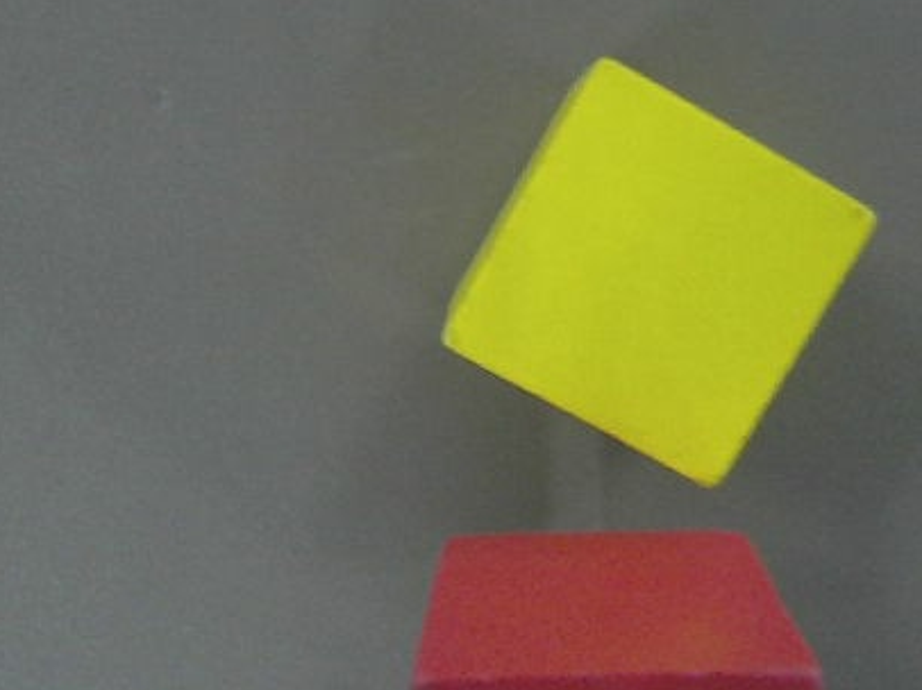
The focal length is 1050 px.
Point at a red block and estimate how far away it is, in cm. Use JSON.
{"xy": [589, 663], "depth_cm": 13.2}
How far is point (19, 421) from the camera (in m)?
0.21
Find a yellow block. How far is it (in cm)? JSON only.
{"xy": [655, 275], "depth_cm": 16.0}
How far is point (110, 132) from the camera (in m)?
0.20
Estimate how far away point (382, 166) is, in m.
0.21
